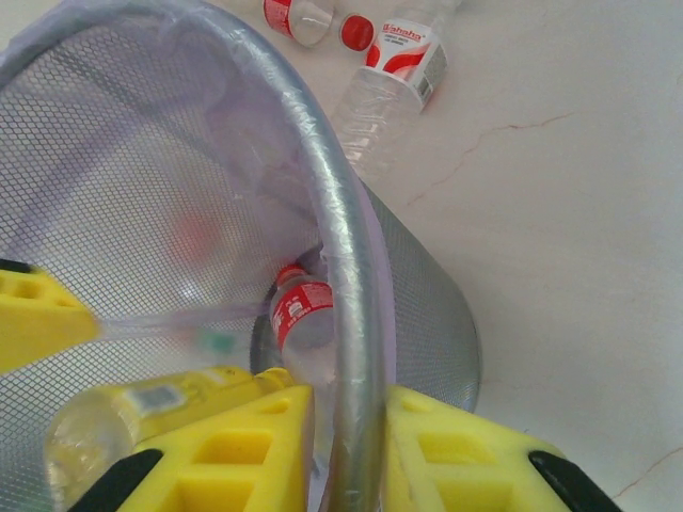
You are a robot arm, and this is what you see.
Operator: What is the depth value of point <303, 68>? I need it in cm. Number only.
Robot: 47.7
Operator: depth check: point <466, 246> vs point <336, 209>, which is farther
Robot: point <466, 246>
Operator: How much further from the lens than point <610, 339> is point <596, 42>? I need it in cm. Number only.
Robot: 4.5
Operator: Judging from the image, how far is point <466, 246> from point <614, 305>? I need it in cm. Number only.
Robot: 11.3
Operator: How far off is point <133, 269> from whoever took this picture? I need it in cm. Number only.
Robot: 27.5
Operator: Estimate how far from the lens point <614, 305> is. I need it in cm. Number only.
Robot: 29.5
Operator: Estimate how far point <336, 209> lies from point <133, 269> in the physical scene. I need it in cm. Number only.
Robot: 23.4
